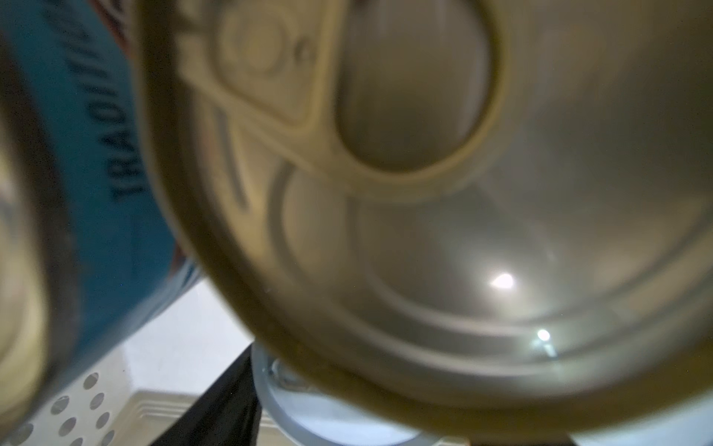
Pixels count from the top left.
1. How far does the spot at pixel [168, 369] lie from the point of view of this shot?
17.8 centimeters
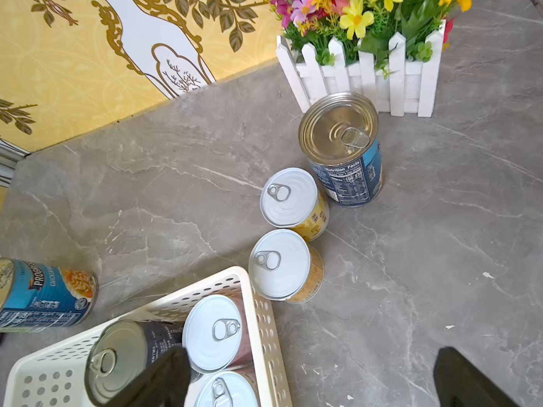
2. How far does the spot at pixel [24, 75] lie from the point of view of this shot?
59.0 centimeters
